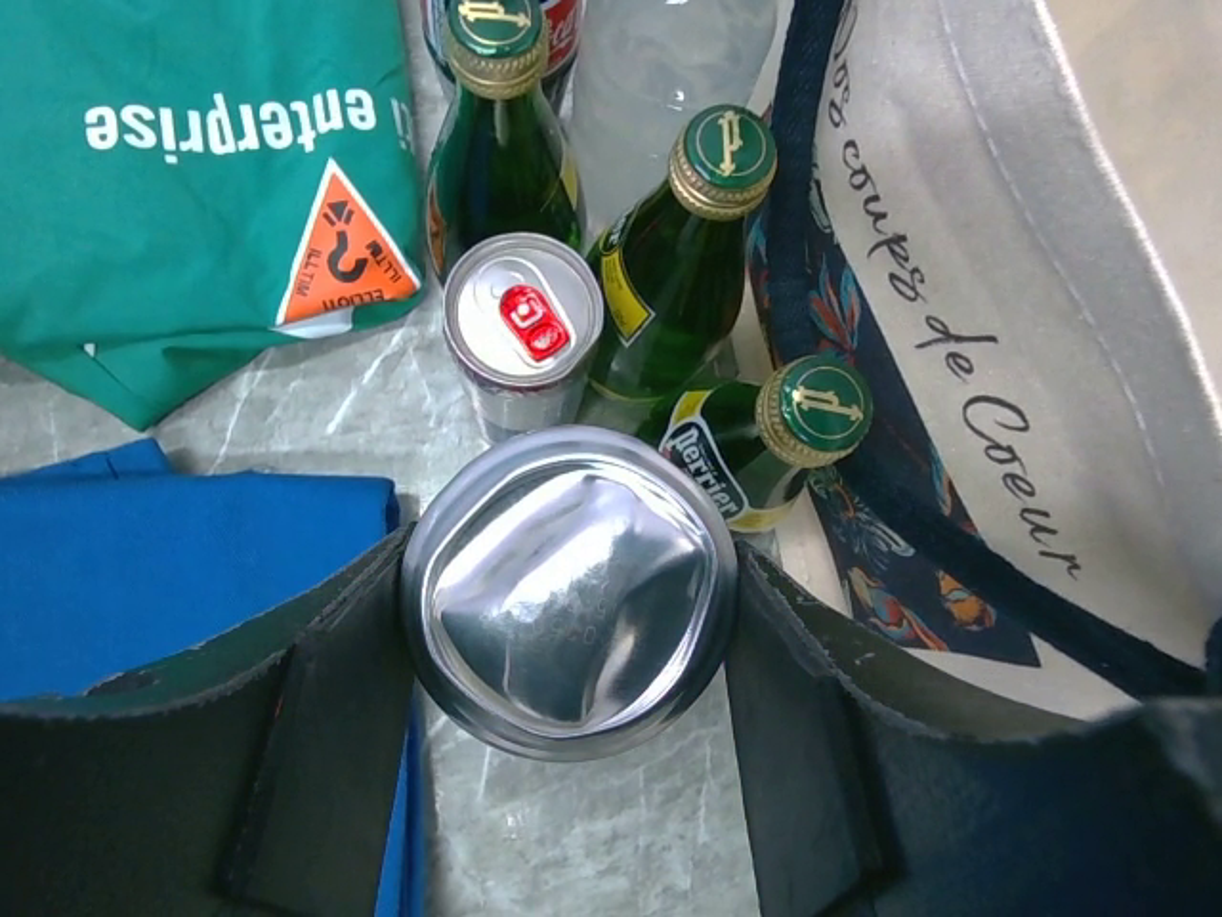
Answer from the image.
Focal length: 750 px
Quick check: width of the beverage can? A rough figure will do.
approximately 5 cm
